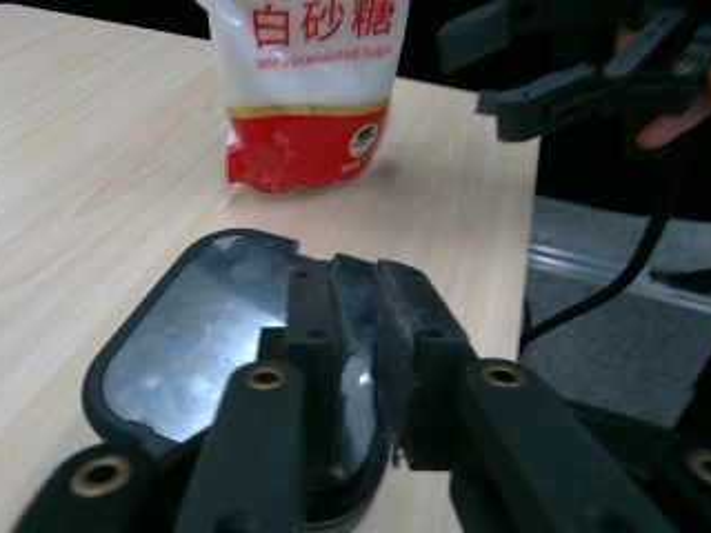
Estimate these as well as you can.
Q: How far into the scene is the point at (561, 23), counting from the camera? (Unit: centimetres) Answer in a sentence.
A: The point at (561, 23) lies at roughly 26.2 cm from the camera.
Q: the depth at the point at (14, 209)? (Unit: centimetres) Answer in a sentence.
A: The picture puts the point at (14, 209) at a depth of 27.3 cm.
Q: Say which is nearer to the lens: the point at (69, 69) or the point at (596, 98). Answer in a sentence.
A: Comparing the point at (69, 69) with the point at (596, 98), the nearer to the camera is the point at (596, 98).
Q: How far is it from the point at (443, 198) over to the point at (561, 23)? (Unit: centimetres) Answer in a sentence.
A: The distance from the point at (443, 198) to the point at (561, 23) is 11.5 cm.
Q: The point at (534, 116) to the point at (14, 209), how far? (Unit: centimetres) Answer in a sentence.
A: The point at (534, 116) and the point at (14, 209) sit about 28.9 cm from each other.
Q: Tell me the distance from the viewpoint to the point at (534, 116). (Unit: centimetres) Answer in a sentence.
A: The camera sees the point at (534, 116) at a depth of 21.2 cm.
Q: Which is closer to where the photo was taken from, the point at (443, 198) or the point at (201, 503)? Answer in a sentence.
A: Of the point at (443, 198) and the point at (201, 503), the lower depth value goes to the point at (201, 503).
